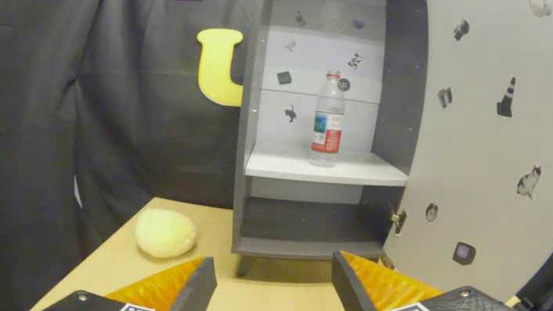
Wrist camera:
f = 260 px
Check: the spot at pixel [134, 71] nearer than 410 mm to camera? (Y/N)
N

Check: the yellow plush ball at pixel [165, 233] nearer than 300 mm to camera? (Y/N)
N

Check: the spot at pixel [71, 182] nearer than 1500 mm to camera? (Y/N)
Y

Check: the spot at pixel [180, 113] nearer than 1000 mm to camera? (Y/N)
Y

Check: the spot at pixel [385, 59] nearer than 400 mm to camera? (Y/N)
N

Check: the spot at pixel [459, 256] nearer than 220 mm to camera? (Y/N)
N

